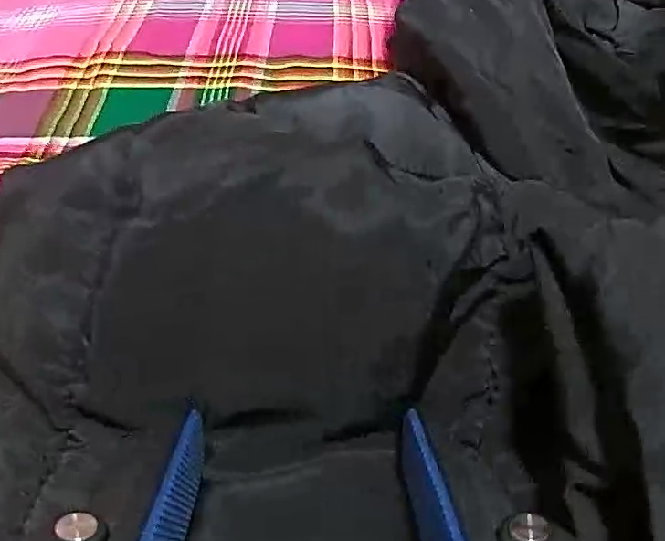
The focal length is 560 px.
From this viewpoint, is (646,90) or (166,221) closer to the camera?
(166,221)

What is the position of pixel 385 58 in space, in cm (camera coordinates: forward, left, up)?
(27.2, -2.8, 10.8)

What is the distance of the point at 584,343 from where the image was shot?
119 millimetres

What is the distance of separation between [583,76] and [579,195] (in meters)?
0.056

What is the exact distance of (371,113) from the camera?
0.188m

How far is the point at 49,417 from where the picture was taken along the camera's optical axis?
0.118 metres

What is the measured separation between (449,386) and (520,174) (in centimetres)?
8.1

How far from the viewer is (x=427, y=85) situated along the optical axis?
20.3cm

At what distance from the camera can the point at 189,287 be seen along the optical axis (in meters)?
0.133

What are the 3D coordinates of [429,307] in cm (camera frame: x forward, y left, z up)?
(13.5, -2.4, -0.9)

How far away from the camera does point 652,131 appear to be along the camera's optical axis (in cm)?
18.8

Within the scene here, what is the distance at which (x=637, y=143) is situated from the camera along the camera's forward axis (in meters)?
0.189

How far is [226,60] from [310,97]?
0.098m

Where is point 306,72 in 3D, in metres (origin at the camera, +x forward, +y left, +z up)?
(0.261, 0.012, 0.096)

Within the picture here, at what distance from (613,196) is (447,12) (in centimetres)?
9.5

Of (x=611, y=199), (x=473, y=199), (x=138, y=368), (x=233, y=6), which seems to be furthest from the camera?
(x=233, y=6)

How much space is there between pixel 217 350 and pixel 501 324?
70mm

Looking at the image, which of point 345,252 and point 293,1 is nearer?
point 345,252

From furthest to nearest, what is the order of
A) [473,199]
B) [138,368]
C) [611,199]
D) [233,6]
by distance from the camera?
[233,6], [611,199], [473,199], [138,368]

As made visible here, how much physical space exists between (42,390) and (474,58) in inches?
6.96

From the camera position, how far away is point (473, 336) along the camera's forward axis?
13.7 cm

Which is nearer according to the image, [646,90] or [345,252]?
[345,252]

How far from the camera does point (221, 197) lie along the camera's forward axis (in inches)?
5.50
